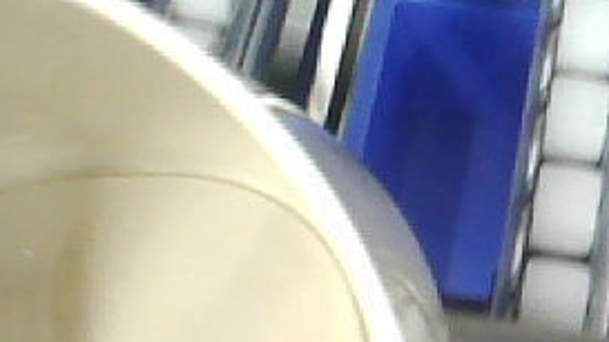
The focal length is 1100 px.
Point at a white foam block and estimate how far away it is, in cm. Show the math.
Location: (556, 285)
Edges: (520, 288), (588, 298)
Apparent span = sqrt((588 - 520)^2 + (298 - 288)^2) = 69 px
True span: about 2.4 cm
Depth = focal length * true span / apparent span = 1100 * 2.4 / 69 = 38.3 cm
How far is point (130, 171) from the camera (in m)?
0.179
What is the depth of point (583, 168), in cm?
39.5
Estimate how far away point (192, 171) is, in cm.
17.7
